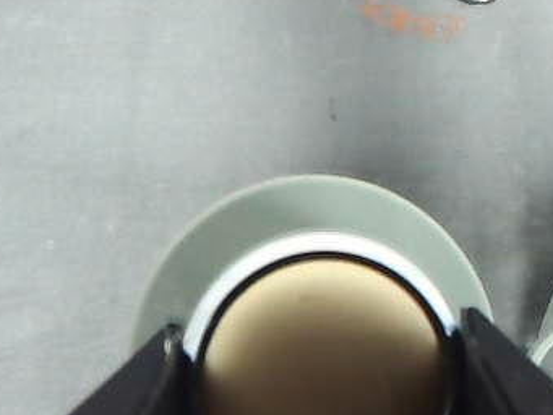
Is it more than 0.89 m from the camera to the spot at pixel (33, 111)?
No.
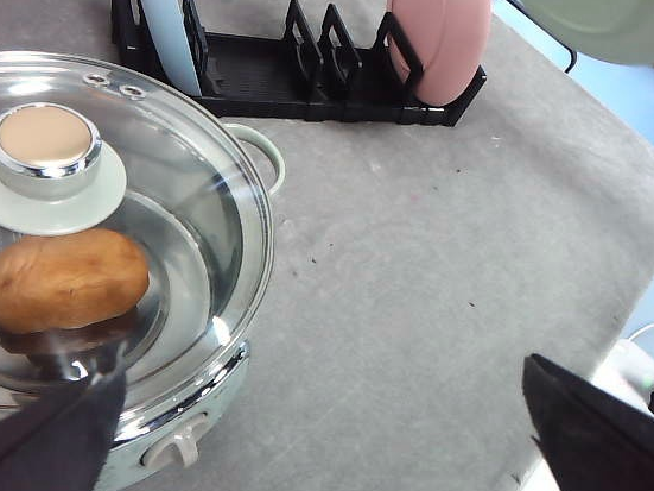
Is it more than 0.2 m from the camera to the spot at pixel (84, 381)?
No.
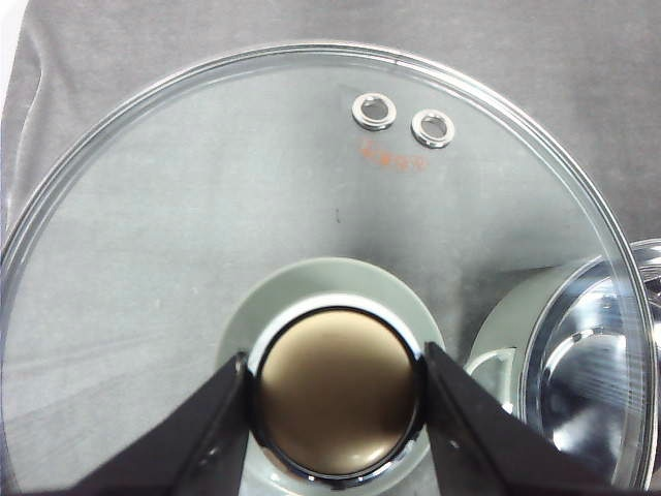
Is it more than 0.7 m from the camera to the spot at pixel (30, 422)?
No.
